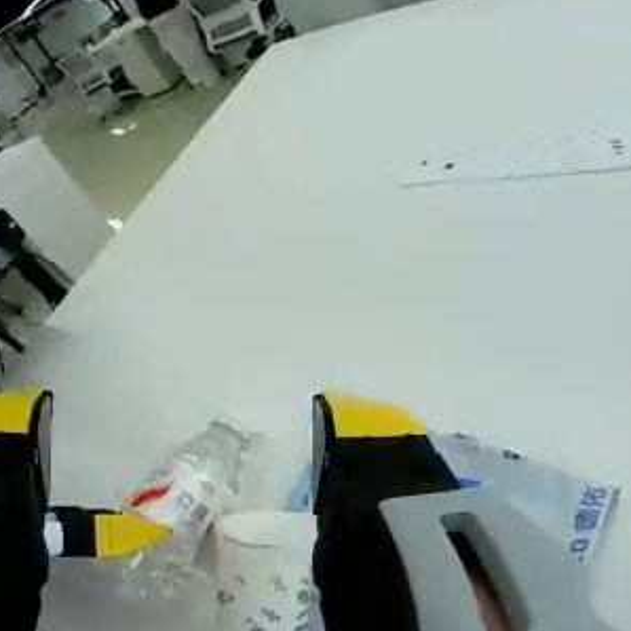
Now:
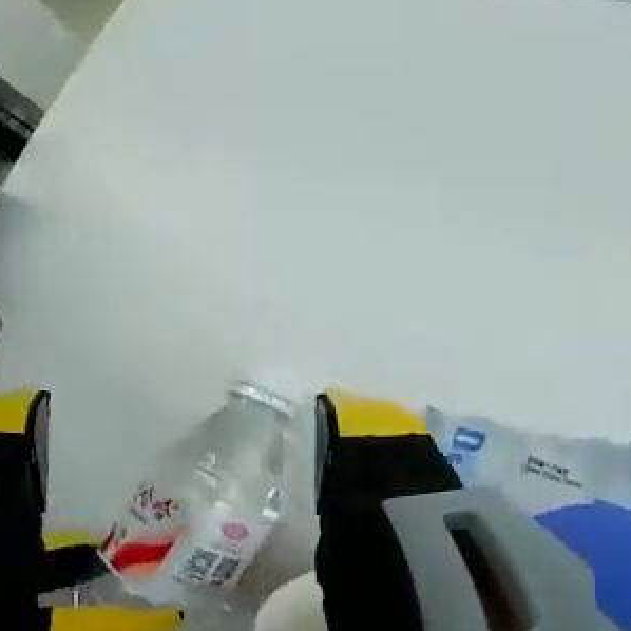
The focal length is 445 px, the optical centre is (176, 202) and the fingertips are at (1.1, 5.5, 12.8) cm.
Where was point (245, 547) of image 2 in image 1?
[213, 502]
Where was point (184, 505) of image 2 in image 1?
[176, 470]
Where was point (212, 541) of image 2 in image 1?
[193, 488]
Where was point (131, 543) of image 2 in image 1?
[137, 491]
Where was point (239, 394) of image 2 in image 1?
[218, 423]
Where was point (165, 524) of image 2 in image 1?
[162, 480]
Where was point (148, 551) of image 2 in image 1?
[151, 492]
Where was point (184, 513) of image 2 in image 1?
[176, 473]
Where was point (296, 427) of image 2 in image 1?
[251, 447]
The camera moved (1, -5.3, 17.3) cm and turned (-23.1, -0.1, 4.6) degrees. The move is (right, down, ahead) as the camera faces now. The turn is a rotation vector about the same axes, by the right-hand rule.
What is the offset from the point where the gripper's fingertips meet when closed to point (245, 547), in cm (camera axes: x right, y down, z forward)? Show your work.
Match in image 1: (213, 502)
Lens distortion: noticeable, but triangulation still works here
Without the rotation = (213, 502) rotated by (23.1, 0.1, -4.6) degrees = (222, 285)
Parallax in y = 285 - 547 = -262 px
Pixels from centre = 285 - 202 = 83 px
Depth = (focal length * move down - pixels from centre * move ahead) / parallax = (445 * (-5.3) - 83 * 17.3) / (-262) = (-2358.5 - 1435.9) / (-262) = -3794.4 / (-262) = 14.5 cm
Right of the camera: about 2.9 cm
Down from the camera: about 14.7 cm
From the fingertips = (right, down, depth) - fingertips = (2.9, 14.7, 14.5) - (1.1, 5.5, 12.8) = (1.8, 9.2, 1.7) cm
Is that point where the fingertips would close? no
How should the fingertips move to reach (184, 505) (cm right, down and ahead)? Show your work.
Match in image 1: (176, 470)
Lens distortion: noticeable, but triangulation still works here
Without the rotation = (176, 470) rotated by (23.1, 0.1, -4.6) degrees = (189, 264)
Parallax in y = 264 - 505 = -241 px
Pixels from centre = 264 - 202 = 62 px
Depth = (focal length * move down - pixels from centre * move ahead) / parallax = (445 * (-5.3) - 62 * 17.3) / (-241) = (-2358.5 - 1072.6) / (-241) = -3431.1 / (-241) = 14.2 cm
Right of the camera: about 0.3 cm
Down from the camera: about 11.7 cm
From the fingertips = (right, down, depth) - fingertips = (0.3, 11.7, 14.2) - (1.1, 5.5, 12.8) = (-0.8, 6.2, 1.4) cm
Is that point where the fingertips would close? no
